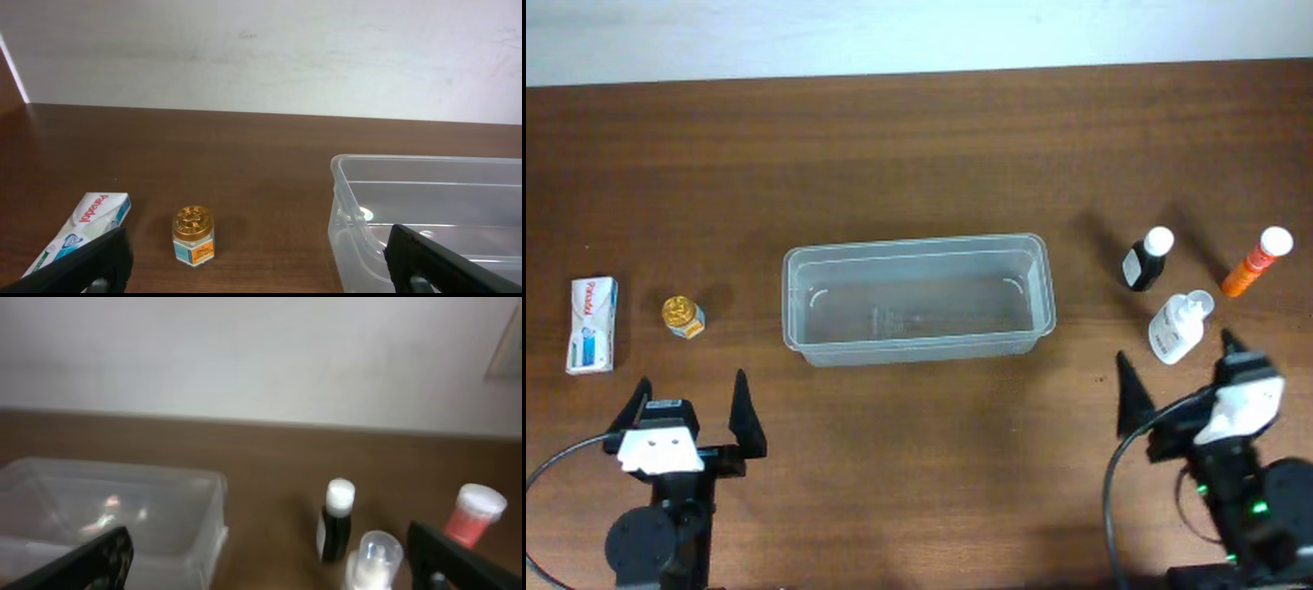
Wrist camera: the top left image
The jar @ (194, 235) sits 175 mm from the gripper's fingertips.
